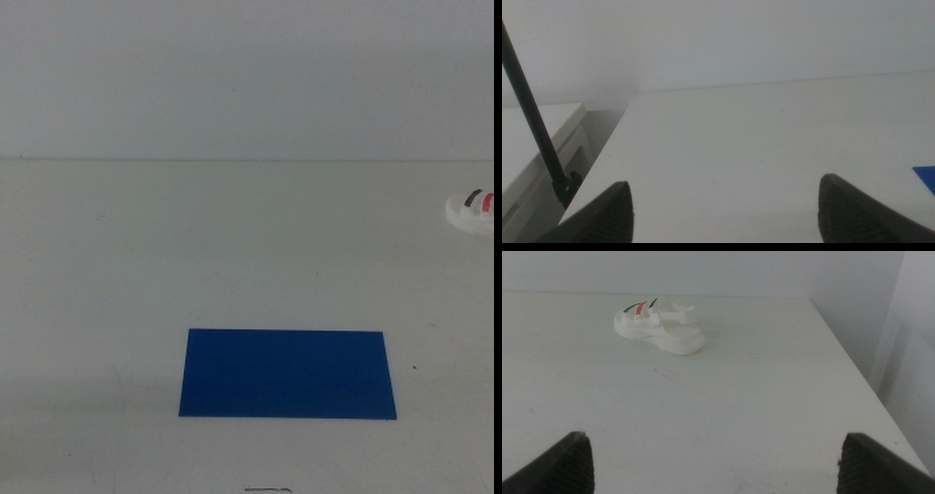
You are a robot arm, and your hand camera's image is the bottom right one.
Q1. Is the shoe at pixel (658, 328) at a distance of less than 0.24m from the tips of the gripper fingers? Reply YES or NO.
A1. NO.

